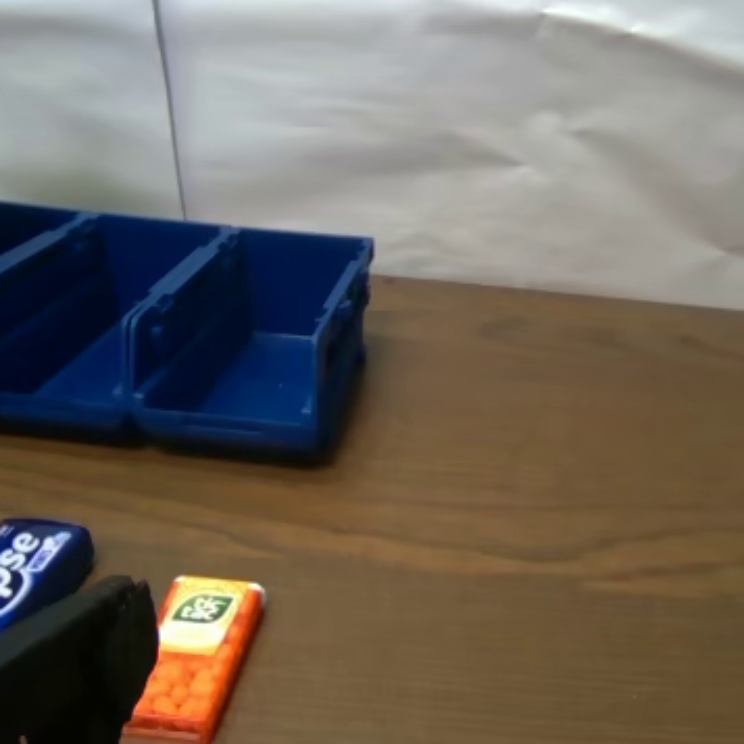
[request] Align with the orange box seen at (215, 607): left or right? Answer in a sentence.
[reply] The side of the gripper that the orange box is on is the left.
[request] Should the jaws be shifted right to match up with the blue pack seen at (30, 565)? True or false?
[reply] False
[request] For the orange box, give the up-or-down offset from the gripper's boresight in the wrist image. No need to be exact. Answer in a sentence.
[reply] Measured in the wrist cam image, the orange box's vertical distance from the end effector's aim line is 14 centimeters down.
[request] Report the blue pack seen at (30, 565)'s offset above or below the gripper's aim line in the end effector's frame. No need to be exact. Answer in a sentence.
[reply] For the arm to point straight at the blue pack seen at (30, 565), its up/down shift in the gripper frame is 12 centimeters down.
